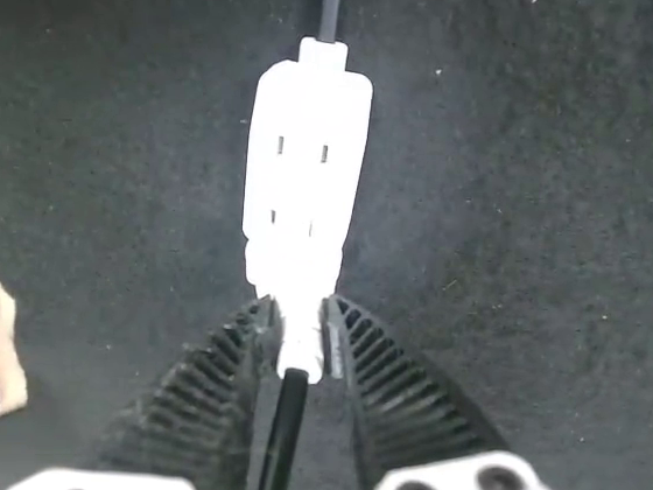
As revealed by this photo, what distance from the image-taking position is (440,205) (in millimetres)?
160

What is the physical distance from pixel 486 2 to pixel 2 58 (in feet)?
0.430

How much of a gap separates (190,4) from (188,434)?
10.7 cm

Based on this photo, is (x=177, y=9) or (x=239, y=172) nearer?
(x=177, y=9)

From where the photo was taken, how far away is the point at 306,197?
13.5 centimetres

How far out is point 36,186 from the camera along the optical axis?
0.166 meters

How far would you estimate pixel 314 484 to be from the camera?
22.6 centimetres

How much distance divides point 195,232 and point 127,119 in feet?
0.129

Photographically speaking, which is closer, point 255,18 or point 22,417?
point 255,18

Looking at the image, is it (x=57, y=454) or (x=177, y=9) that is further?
(x=57, y=454)

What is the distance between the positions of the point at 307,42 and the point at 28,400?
178mm

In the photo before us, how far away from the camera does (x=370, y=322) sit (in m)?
0.119

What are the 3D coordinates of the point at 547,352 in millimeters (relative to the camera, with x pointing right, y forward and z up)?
(77, 185, -37)

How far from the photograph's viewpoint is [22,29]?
143 millimetres

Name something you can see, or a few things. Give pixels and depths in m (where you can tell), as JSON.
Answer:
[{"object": "white plug", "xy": [300, 357]}, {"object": "white outlet socket", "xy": [307, 179], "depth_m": 0.134}]

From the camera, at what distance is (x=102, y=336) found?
19.4cm

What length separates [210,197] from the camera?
16.4 centimetres

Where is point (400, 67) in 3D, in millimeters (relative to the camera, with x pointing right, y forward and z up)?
(20, 141, 47)
